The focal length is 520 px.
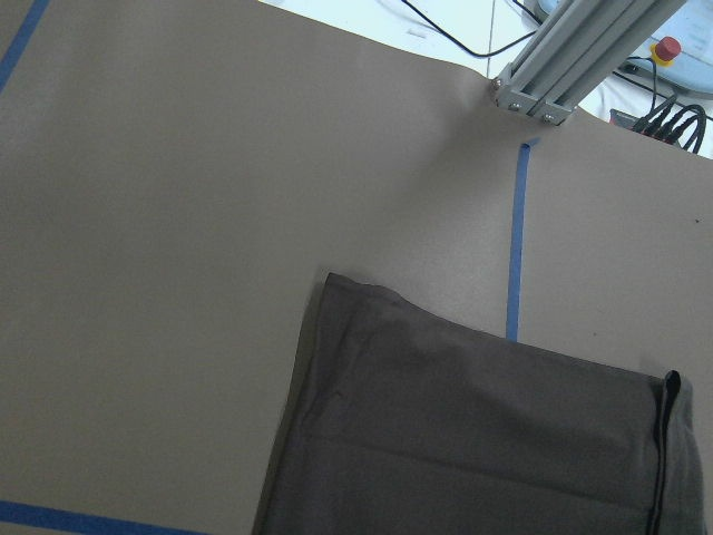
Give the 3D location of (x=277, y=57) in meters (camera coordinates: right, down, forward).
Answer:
(-0.064, -0.173, 0.420)

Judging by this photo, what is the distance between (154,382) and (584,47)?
0.382 meters

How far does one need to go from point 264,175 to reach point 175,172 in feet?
0.204

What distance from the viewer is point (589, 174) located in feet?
1.529

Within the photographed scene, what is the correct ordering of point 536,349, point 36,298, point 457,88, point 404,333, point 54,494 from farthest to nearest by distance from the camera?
point 457,88
point 536,349
point 404,333
point 36,298
point 54,494

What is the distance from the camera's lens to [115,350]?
0.318 meters

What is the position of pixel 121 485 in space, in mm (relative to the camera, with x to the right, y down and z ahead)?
(-134, 123, 296)

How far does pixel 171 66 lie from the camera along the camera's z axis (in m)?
0.392

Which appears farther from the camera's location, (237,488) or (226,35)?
(226,35)

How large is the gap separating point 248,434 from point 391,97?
289mm

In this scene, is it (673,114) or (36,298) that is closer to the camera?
(36,298)

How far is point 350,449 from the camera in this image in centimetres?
33.4

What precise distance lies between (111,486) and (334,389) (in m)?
0.141

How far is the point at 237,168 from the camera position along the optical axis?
37.9 cm

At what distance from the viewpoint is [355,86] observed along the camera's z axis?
16.95 inches

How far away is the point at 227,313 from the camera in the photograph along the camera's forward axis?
343mm

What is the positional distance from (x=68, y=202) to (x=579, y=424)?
1.283 feet

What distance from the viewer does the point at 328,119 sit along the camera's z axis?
1.354ft

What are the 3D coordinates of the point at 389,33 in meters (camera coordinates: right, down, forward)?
(0.037, -0.274, 0.599)

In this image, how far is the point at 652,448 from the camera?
0.391 meters

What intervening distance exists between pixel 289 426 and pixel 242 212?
0.151 meters

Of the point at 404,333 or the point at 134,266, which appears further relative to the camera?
the point at 404,333

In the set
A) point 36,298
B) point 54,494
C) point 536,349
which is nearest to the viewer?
point 54,494
